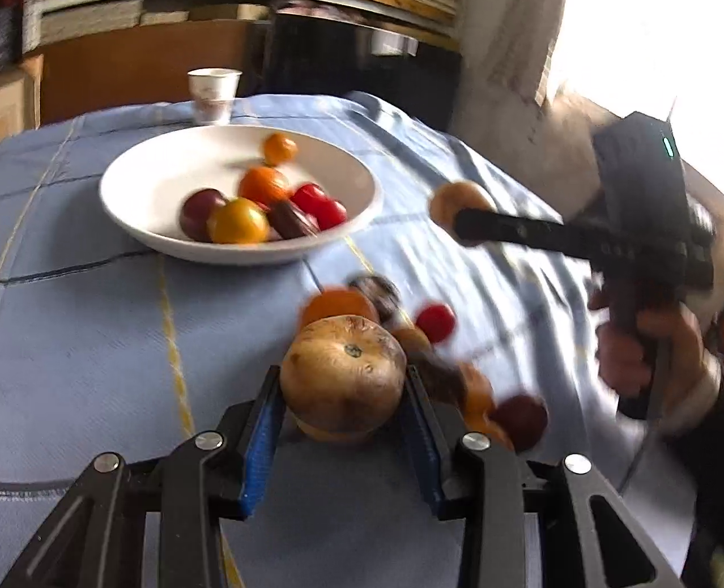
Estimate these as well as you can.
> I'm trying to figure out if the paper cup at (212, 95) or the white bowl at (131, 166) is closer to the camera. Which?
The white bowl, I think.
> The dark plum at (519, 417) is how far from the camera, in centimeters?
I'd estimate 16.8 cm.
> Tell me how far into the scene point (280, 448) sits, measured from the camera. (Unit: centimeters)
15.9 cm, roughly.
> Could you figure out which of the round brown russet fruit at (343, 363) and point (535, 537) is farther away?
That's point (535, 537).
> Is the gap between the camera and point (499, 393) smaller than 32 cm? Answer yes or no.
Yes
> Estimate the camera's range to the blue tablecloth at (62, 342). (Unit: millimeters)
The camera is 156 mm from the blue tablecloth at (62, 342).
